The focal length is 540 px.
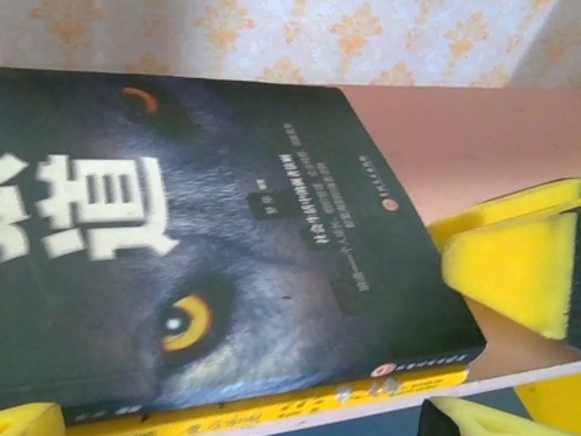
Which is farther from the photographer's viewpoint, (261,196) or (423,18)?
(423,18)

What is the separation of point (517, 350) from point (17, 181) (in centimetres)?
20.1

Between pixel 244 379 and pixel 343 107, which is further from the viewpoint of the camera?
pixel 343 107

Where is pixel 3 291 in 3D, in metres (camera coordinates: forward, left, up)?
(0.146, 0.083, -0.021)

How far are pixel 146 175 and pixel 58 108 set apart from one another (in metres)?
0.047

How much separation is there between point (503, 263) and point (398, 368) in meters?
0.049

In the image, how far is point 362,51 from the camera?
0.588m

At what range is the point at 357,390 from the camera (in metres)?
0.178

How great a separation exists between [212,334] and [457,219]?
0.374ft

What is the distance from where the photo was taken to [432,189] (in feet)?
0.928

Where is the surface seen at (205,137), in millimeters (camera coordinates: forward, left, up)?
(220, 35, 33)

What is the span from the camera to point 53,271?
6.15 inches

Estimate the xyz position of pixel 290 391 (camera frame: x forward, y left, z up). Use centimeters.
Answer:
(17.0, 0.0, -5.5)

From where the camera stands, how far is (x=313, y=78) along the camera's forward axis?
0.590 metres

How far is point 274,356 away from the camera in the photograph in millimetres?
163

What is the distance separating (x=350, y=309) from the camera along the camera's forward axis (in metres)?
0.183

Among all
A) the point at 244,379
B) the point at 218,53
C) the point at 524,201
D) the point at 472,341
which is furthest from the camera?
the point at 218,53

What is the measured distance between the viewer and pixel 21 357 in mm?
136

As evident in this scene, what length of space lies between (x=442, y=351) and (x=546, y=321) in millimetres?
41

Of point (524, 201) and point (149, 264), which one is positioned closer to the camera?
point (149, 264)

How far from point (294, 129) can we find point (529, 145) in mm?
177

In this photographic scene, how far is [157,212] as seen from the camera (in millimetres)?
185

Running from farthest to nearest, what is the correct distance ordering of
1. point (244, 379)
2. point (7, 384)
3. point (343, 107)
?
point (343, 107)
point (244, 379)
point (7, 384)
